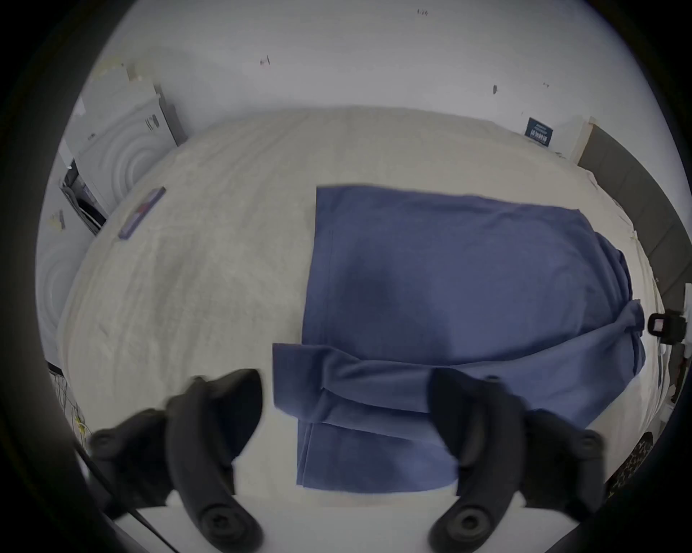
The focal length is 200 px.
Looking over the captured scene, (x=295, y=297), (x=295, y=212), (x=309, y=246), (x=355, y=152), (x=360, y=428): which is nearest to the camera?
(x=360, y=428)

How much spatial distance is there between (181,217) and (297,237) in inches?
9.78

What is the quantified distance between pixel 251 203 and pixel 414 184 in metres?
0.237

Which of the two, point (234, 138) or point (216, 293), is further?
point (234, 138)

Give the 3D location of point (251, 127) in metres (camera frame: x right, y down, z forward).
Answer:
(-0.328, -0.513, 0.528)

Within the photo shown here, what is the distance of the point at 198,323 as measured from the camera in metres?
0.175

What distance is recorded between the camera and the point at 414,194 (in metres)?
0.252

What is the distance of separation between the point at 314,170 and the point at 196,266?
0.223 meters

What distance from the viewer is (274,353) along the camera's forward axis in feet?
0.503

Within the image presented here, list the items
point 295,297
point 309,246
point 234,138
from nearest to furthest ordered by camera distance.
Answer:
point 295,297, point 309,246, point 234,138

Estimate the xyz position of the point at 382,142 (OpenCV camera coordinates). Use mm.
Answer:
(72, -274, 353)

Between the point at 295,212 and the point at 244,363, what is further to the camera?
the point at 295,212

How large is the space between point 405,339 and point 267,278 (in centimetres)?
14.3

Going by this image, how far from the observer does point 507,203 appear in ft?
0.814

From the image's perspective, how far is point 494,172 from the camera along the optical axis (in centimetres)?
30.0

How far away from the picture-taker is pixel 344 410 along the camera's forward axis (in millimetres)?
130

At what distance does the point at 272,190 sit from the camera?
0.898 ft

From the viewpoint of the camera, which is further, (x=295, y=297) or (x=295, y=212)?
(x=295, y=212)

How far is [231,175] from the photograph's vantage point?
12.67 inches

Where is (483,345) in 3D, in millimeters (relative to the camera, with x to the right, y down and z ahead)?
(124, 63, 153)

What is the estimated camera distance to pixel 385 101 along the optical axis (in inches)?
25.43

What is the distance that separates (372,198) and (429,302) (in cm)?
14.9

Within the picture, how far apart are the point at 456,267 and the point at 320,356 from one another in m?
0.158
